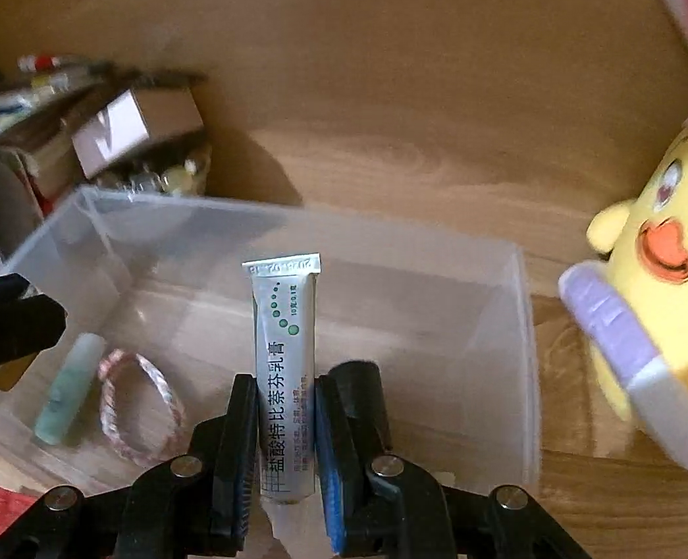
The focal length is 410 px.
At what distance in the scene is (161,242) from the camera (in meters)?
0.230

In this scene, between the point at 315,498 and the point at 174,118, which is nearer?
the point at 315,498

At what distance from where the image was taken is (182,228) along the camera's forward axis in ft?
0.714

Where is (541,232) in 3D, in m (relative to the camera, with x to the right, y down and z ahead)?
(0.149, -0.035, 0.279)

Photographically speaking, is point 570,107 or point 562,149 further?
point 562,149

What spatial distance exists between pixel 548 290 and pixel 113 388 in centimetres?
29.0

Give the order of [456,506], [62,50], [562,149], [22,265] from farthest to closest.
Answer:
[62,50], [562,149], [22,265], [456,506]

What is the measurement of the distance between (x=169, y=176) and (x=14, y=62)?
26.0 centimetres

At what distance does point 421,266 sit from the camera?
0.203 metres

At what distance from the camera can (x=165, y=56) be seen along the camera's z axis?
25.4cm

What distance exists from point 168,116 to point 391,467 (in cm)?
26.0

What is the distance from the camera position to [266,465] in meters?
0.106

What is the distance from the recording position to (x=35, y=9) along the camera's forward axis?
22.6cm

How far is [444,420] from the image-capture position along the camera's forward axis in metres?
0.200

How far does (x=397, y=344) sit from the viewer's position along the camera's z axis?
0.234 meters

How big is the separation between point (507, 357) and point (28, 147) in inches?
12.48

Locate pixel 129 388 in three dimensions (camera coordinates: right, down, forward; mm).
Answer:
(-121, 63, 203)

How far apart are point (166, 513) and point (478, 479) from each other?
0.139 meters

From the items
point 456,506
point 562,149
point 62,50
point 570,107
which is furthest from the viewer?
point 62,50

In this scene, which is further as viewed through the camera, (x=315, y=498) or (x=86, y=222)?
(x=86, y=222)

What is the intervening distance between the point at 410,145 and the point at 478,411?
0.175 m

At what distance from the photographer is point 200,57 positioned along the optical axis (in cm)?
25.1

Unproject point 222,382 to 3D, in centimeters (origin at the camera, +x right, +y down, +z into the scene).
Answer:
(-6.5, 5.7, 21.1)
